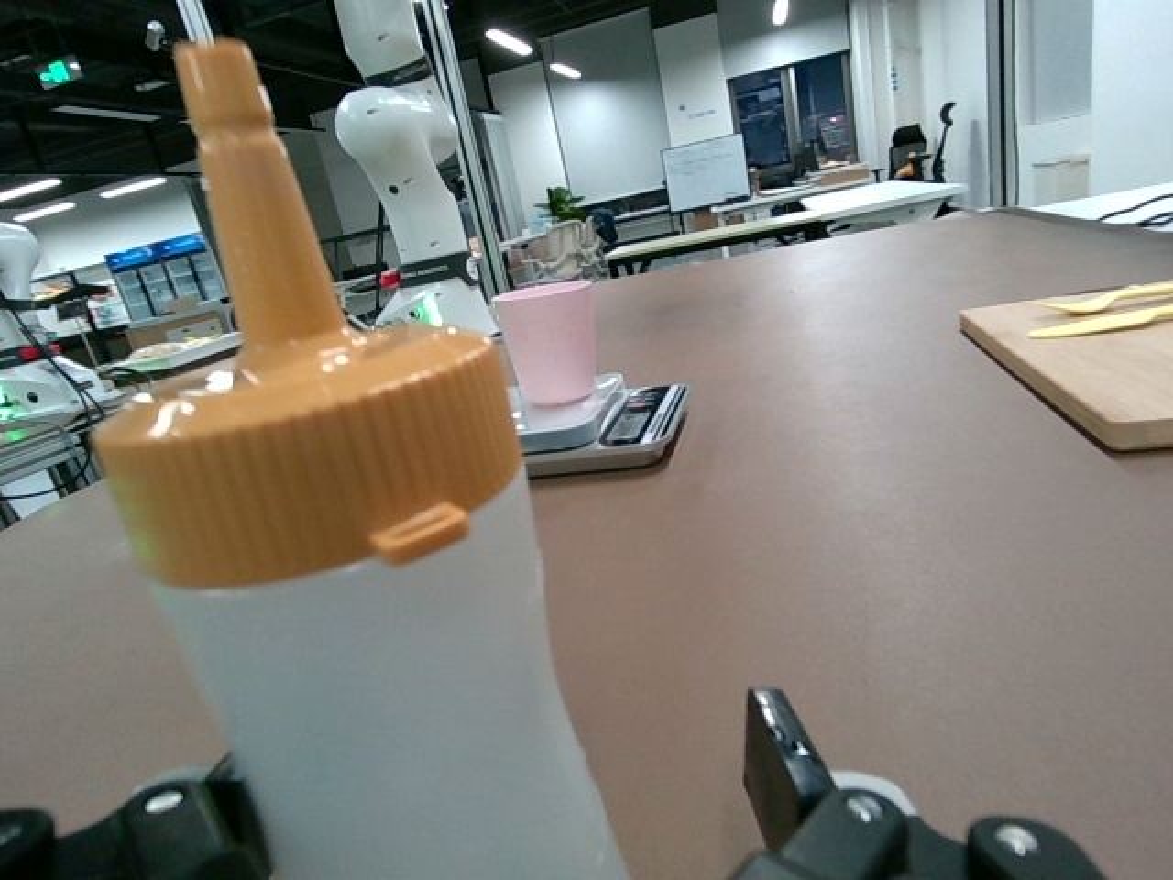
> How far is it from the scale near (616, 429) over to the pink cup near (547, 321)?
9.2 cm
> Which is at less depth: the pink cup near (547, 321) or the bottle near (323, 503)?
the bottle
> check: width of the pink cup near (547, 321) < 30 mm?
no
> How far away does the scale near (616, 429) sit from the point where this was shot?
50.8 cm
